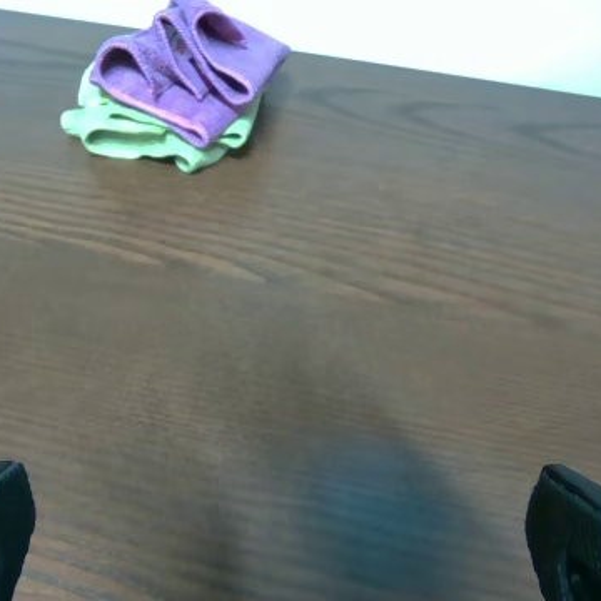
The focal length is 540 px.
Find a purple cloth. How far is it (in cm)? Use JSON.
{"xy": [189, 69], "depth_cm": 36.2}
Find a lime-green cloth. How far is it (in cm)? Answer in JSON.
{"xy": [122, 134], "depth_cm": 37.8}
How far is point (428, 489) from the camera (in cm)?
24.0
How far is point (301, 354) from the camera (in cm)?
28.6
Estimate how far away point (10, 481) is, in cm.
8.9
